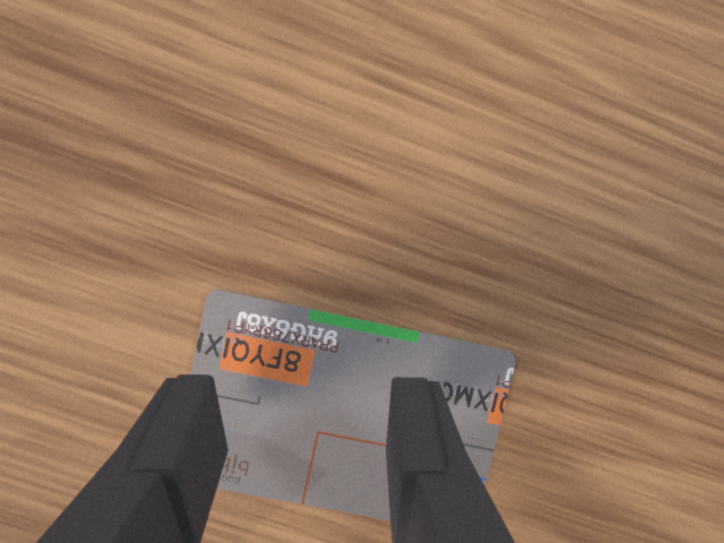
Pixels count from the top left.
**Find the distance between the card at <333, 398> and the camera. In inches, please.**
About 4.5 in.

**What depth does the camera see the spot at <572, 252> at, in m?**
About 0.115 m.

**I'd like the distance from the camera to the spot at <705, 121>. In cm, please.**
About 11.4 cm.

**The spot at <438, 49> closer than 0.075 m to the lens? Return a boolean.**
False

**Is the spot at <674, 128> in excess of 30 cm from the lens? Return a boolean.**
False

